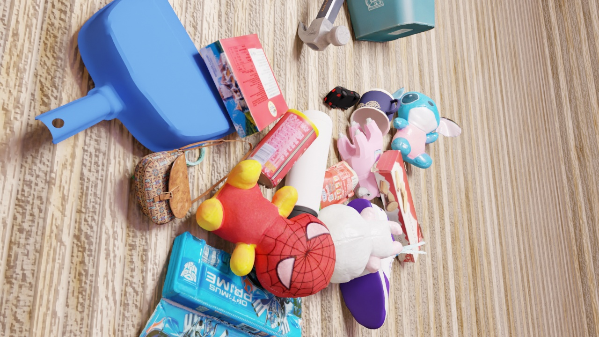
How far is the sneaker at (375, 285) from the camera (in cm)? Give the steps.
Edges: (373, 203), (361, 325)
Real span across the view ≈ 24.4 cm
Span in pixels = √((373 - 361)² + (325 - 203)²) = 123 px
Focal length ≈ 430 px
Distance = focal length · real span / span in pixels = 430 · 24.4 / 123 = 85.3 cm
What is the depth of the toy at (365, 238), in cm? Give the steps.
Edges: (327, 229), (401, 229)
Real span across the view ≈ 13.1 cm
Span in pixels = 401 - 327 = 74 px
Distance = focal length · real span / span in pixels = 430 · 13.1 / 74 = 76.1 cm
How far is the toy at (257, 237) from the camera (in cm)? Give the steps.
Edges: (230, 171), (325, 287)
Real span across the view ≈ 21.7 cm
Span in pixels = √((325 - 230)² + (287 - 171)²) = 150 px
Distance = focal length · real span / span in pixels = 430 · 21.7 / 150 = 62.2 cm
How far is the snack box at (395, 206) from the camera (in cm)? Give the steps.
Edges: (384, 151), (413, 262)
Real span across the view ≈ 24.8 cm
Span in pixels = √((413 - 384)² + (262 - 151)²) = 115 px
Distance = focal length · real span / span in pixels = 430 · 24.8 / 115 = 92.7 cm
